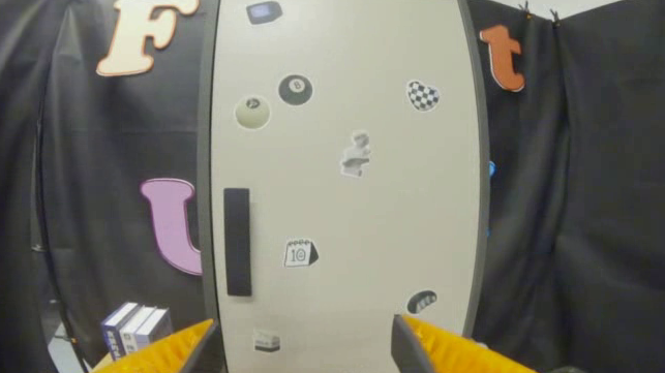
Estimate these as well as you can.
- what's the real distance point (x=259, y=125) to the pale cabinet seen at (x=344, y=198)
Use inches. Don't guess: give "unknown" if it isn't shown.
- 5.7 inches.
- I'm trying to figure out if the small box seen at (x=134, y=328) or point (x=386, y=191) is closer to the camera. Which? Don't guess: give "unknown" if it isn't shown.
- Point (x=386, y=191).
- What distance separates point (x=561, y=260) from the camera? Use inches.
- 38.8 inches.
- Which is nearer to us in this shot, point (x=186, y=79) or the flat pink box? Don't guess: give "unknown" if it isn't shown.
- unknown
